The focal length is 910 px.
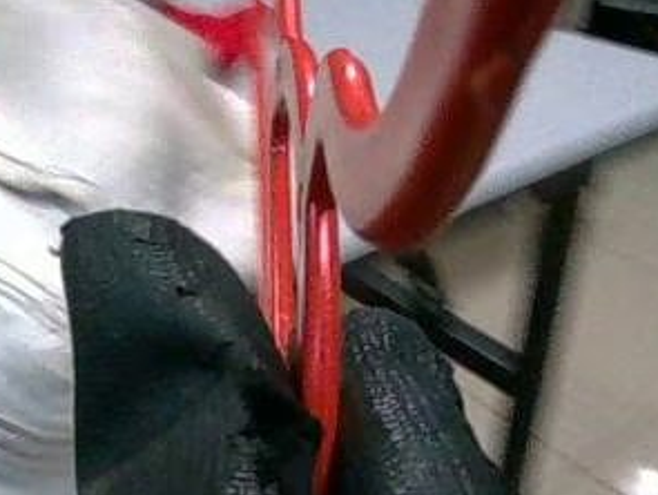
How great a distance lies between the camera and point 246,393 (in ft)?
0.216

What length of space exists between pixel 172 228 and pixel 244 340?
1.9 centimetres

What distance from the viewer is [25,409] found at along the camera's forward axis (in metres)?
0.235

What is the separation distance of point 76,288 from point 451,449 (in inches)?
1.40

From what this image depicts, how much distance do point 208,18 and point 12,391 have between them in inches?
14.88

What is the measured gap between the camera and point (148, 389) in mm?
70

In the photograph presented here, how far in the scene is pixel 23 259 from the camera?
0.837 feet

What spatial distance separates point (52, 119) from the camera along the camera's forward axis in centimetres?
32.0

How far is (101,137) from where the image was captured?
31.2 cm

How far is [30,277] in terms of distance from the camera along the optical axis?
9.82 inches

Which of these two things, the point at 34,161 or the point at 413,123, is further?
the point at 34,161

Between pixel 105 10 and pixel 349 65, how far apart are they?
327 millimetres

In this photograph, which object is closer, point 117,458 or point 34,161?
point 117,458

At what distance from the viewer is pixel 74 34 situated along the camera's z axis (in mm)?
364

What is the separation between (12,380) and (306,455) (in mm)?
187

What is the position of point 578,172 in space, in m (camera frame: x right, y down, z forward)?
(0.124, -0.037, 0.474)

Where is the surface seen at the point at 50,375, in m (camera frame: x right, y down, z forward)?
(-0.075, 0.035, 0.237)

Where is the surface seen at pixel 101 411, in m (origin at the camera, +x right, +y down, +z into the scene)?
(-0.019, 0.013, 0.072)

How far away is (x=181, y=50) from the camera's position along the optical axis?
0.397 meters
